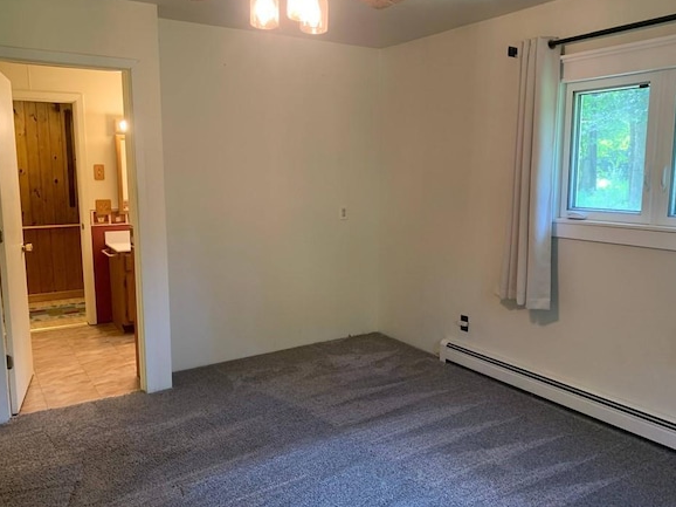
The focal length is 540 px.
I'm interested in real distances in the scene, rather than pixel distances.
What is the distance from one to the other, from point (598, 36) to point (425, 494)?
255 centimetres

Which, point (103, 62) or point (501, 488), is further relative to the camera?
point (103, 62)

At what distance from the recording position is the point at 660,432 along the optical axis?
2769mm

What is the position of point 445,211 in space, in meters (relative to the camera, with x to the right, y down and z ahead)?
(0.81, -0.32, 4.03)

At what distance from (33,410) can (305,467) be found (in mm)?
1840

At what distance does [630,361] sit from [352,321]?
2343mm

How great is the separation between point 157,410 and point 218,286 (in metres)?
1.04

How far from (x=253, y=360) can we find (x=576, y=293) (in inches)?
93.3

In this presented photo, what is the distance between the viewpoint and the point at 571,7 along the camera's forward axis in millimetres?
3044

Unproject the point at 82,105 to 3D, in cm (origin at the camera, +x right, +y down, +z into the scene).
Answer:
(-240, -139, 506)

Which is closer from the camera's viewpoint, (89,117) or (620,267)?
(620,267)

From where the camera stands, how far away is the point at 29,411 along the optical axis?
10.9ft

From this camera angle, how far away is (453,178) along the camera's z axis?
12.9 ft

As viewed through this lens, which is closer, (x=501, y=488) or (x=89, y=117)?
(x=501, y=488)

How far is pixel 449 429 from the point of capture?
3017mm

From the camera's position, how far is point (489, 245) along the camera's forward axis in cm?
369

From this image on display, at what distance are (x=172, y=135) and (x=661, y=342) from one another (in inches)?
128

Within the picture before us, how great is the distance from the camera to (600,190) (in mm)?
3092

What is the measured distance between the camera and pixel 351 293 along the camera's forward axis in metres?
4.71

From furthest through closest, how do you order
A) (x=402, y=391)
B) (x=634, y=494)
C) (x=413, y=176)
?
(x=413, y=176)
(x=402, y=391)
(x=634, y=494)

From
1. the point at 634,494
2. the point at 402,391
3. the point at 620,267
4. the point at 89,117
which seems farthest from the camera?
the point at 89,117

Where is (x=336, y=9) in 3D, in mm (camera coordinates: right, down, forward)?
(-11, -1534, 3349)

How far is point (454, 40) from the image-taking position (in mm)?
3811
